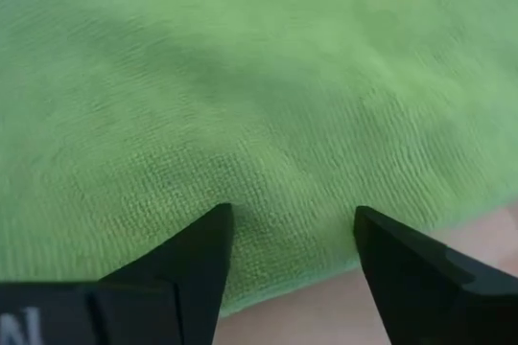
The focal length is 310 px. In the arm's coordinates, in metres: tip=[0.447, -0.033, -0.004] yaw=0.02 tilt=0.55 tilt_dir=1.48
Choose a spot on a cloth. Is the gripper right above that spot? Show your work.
Cloth: pixel (248, 96)
Where the gripper would land: (296, 225)
Gap right in the image ~ -0.017 m
Gap up in the image ~ 0.048 m
Image right, in the arm's axes = (cos(yaw), sin(yaw)) = (cos(0.02), sin(0.02)) = (1.000, 0.020)
Image up, in the arm's axes = (-sin(yaw), cos(yaw)) = (-0.020, 1.000)
Move = gap right * image right + gap up * image up = -0.017 * (1.000, 0.020) + 0.048 * (-0.020, 1.000) = (-0.018, 0.048) m
Goal = tip + move = (0.447, -0.033) + (-0.018, 0.048) = (0.429, 0.015) m
Distance to move = sqrt((-0.018)**2 + 0.048**2) = 0.051 m
Lined up (within 0.02 m)? 0.051 >= 0.02, so no
